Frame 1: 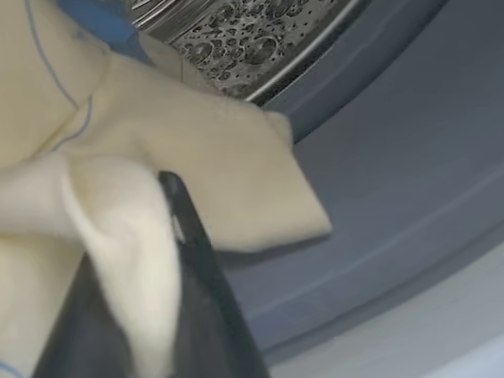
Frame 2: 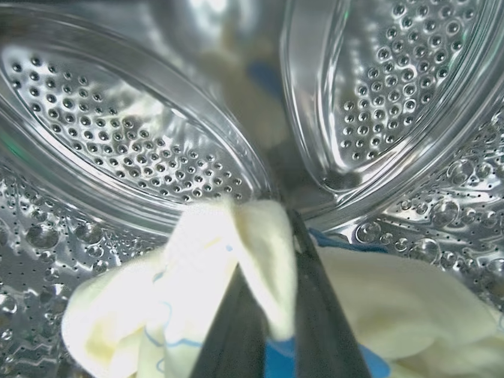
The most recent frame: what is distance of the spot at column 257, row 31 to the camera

Approx. 9.2 inches

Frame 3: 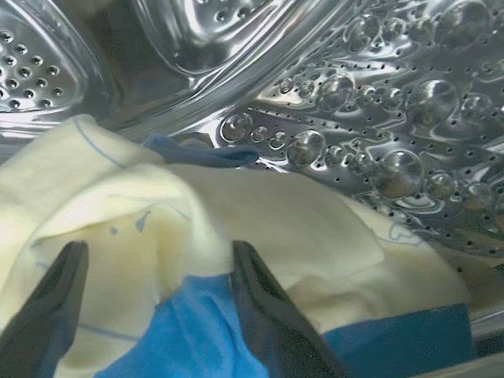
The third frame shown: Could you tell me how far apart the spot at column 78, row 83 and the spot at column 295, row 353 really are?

Approx. 10.7 inches

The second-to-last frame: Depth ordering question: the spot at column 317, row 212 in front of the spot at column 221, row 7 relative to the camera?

No

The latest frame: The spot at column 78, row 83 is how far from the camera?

Approx. 10.8 inches

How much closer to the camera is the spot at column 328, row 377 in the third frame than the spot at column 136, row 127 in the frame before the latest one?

9.1 inches

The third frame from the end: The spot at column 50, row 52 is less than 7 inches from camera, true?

Yes

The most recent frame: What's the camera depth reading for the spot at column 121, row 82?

Approx. 11.3 inches

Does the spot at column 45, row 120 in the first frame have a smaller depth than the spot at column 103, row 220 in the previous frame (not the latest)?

Yes

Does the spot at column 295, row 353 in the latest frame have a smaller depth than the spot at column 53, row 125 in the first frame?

Yes

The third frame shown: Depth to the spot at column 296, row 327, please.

Approx. 3.0 inches

